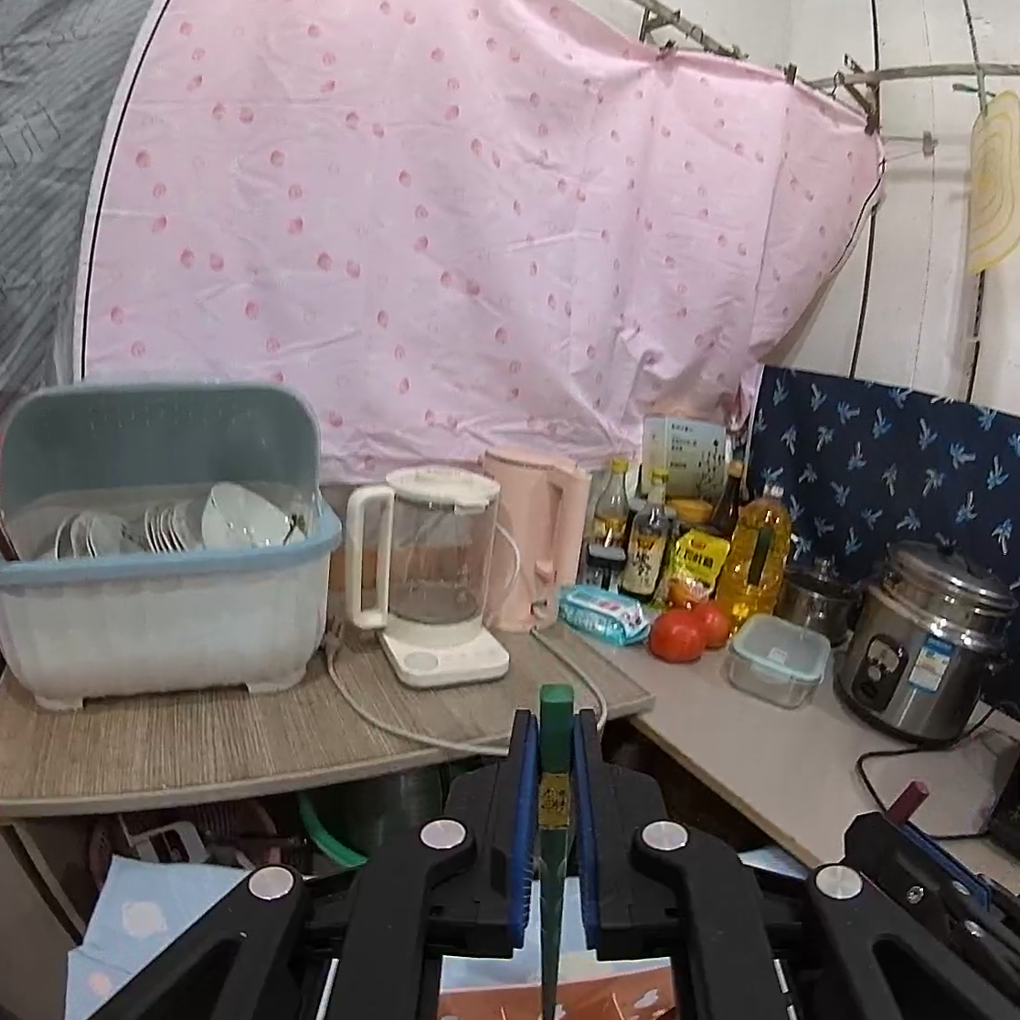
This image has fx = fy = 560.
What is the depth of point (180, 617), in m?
0.440
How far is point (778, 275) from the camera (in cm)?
98.9
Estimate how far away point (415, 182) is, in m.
0.616
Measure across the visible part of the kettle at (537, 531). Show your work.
Physical size ≈ 24.6 cm
Edges: (535, 452), (541, 624)
Apparent size = √((541 - 535)² + (624 - 452)²) = 172 px
